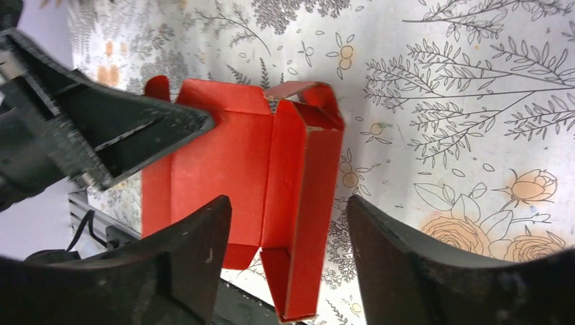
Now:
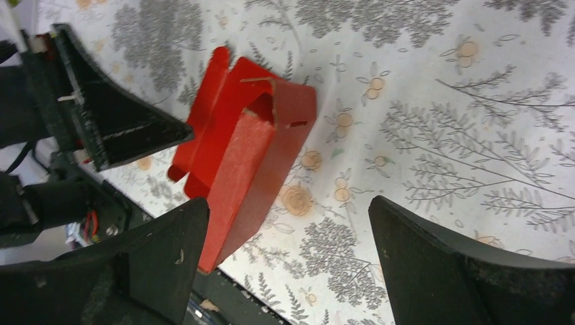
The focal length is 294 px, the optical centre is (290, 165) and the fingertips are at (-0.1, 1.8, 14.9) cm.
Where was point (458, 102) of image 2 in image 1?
[434, 33]
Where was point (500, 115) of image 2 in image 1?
[486, 26]
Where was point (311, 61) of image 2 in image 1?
[281, 58]
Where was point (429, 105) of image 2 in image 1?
[405, 50]
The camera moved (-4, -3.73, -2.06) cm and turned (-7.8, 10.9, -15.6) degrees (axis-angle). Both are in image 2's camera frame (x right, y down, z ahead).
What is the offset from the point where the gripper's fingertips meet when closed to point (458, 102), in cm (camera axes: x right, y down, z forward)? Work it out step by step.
Match in image 1: (434, 33)
Lens distortion: small
Without the rotation = (434, 33) rotated by (7.8, -10.9, 15.6) degrees = (411, 32)
Shift in y = 32 - 102 = -70 px
Pixels from centre = 32 - 165 = -133 px
Depth = (focal length · move down - pixels from centre · move ahead) / shift = (294 · (-3.73) - (-133) · (-2.06)) / (-70) = (-1096.62 - 273.98) / (-70) = -1370.6 / (-70) = 19.6 cm
Right of the camera = (x - centre x) · depth / focal length = (458 - 290) · 19.6 / 294 = 11.2 cm
Down from the camera = (y - centre y) · depth / focal length = (102 - 165) · 19.6 / 294 = -4.2 cm
From the fingertips = (right, down, depth) - fingertips = (11.2, -4.2, 19.6) - (-0.1, 1.8, 14.9) = (11.3, -6.0, 4.7) cm
Between the fingers? no
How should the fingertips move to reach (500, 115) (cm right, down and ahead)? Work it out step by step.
Match in image 1: (486, 26)
Lens distortion: small
Without the rotation = (486, 26) rotated by (7.8, -10.9, 15.6) degrees = (455, 43)
Shift in y = 43 - 115 = -72 px
Pixels from centre = 43 - 165 = -122 px
Depth = (focal length · move down - pixels from centre · move ahead) / shift = (294 · (-3.73) - (-122) · (-2.06)) / (-72) = (-1096.62 - 251.32) / (-72) = -1347.94 / (-72) = 18.7 cm
Right of the camera ≈ 13.5 cm
Down from the camera ≈ -3.3 cm
From the fingertips = (right, down, depth) - fingertips = (13.5, -3.3, 18.7) - (-0.1, 1.8, 14.9) = (13.6, -5.1, 3.8) cm
Between the fingers? no
